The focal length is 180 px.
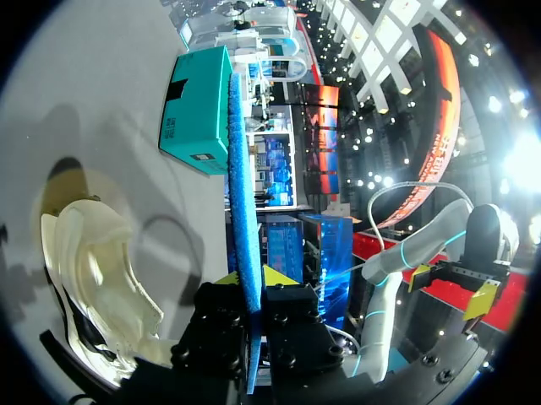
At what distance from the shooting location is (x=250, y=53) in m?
3.73

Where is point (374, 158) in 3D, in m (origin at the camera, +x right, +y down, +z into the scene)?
(3.325, -1.340, 4.618)

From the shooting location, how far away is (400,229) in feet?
12.80

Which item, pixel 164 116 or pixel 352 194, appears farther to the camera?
pixel 352 194

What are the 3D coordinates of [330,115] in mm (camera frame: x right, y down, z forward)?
(2374, -3175, 5679)

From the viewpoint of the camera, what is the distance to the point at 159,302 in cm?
28.7

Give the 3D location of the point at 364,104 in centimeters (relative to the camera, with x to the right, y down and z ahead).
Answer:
(325.6, -320.1, 453.8)

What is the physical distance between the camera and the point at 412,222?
3.50 meters

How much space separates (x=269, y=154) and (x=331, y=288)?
15.318 ft

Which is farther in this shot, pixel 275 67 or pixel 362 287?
pixel 362 287

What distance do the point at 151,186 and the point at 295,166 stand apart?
19.366ft

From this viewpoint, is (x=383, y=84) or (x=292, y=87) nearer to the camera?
(x=383, y=84)

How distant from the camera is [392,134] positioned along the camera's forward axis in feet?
12.30

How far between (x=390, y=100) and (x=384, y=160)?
181.6cm

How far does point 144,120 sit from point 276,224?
2.48 m

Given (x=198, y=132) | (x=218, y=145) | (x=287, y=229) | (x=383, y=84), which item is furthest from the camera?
(x=383, y=84)

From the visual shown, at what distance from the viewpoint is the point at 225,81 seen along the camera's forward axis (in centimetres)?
49.3

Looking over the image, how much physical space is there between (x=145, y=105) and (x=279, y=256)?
2603mm

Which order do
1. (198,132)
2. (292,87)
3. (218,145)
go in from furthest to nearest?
(292,87) → (218,145) → (198,132)

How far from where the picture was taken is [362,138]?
16.453ft

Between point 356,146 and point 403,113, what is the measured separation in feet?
7.41

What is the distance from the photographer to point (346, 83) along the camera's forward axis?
16.250 feet

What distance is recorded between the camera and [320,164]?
19.366ft
